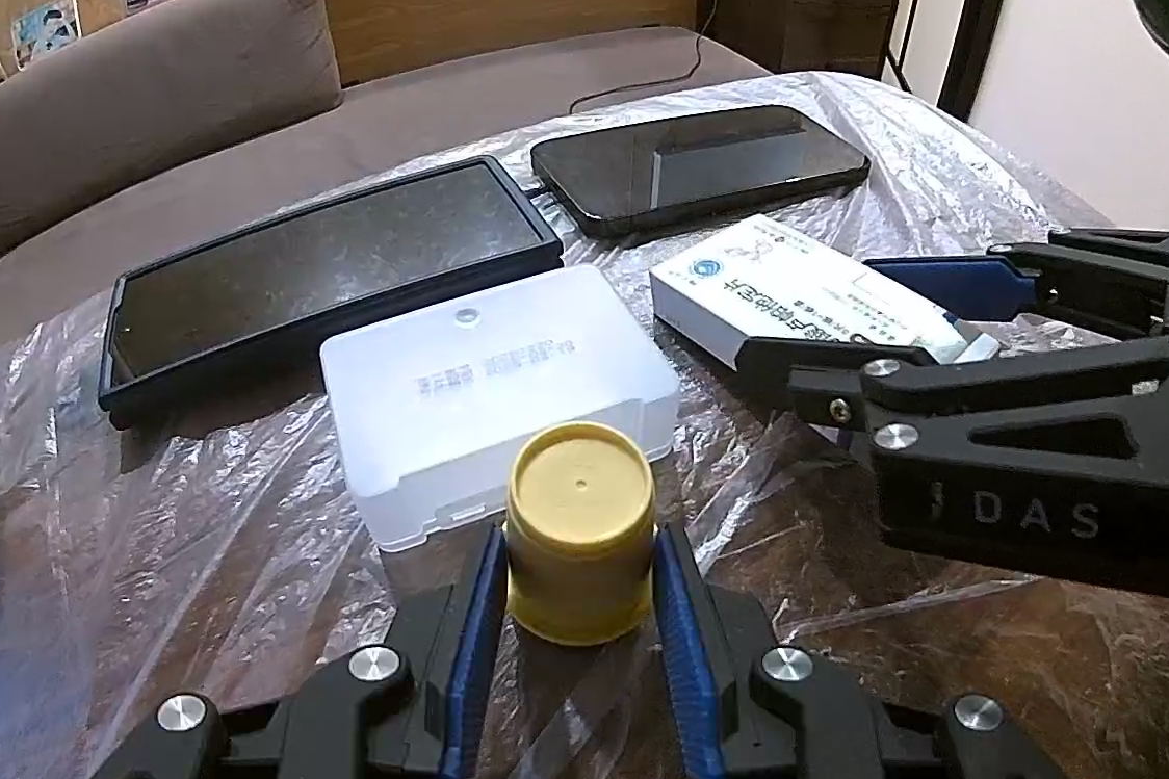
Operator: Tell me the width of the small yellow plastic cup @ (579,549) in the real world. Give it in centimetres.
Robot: 2.5
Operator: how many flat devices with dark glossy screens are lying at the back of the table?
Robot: Two
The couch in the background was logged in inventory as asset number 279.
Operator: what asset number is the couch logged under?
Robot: The couch is logged as asset number 279.
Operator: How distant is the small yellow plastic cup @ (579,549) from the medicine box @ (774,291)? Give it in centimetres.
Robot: 10.2
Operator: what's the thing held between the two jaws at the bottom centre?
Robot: It's a small yellow cup, turned upside down.
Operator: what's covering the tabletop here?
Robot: Clear, crinkled plastic sheeting
